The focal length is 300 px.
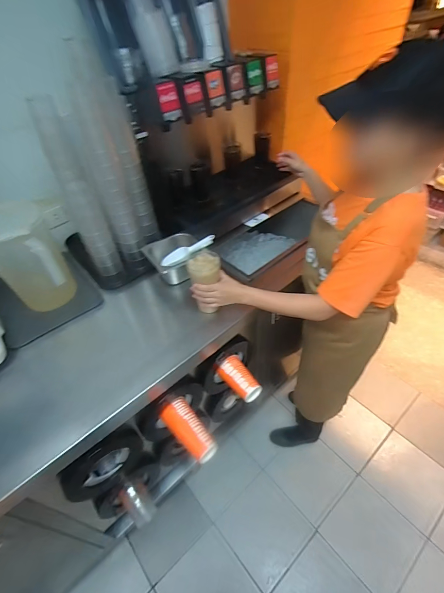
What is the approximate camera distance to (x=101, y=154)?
2.680 feet

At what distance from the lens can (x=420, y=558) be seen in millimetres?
1121

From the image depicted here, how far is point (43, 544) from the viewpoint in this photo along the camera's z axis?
1025 mm

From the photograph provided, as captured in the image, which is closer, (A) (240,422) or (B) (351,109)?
(B) (351,109)

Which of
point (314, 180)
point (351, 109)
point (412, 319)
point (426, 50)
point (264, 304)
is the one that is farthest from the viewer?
point (412, 319)

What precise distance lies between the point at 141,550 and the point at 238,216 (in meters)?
1.33

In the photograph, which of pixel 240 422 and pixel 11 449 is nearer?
pixel 11 449

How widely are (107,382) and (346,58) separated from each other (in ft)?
5.31

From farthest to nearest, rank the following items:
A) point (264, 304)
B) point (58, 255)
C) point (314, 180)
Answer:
point (314, 180) → point (58, 255) → point (264, 304)

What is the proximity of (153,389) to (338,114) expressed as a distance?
73.6cm

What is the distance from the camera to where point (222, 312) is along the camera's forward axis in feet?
2.89

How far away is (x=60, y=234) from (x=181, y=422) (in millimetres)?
824

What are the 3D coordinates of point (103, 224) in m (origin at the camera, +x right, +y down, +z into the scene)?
(-0.353, -0.214, 0.900)

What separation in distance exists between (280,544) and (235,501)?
0.728 ft

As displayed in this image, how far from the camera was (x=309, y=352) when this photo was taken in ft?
3.53

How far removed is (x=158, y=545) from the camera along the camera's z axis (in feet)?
3.88

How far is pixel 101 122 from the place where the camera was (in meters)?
0.78

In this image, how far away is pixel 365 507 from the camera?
1.23 metres

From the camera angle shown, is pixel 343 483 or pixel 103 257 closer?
pixel 103 257

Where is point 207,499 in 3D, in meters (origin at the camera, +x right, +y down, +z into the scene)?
(-0.062, 0.856, 1.275)

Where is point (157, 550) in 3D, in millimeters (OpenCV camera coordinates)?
(-249, 986, 1176)

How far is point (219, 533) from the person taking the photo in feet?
4.06

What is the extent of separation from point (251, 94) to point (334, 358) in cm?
92.3
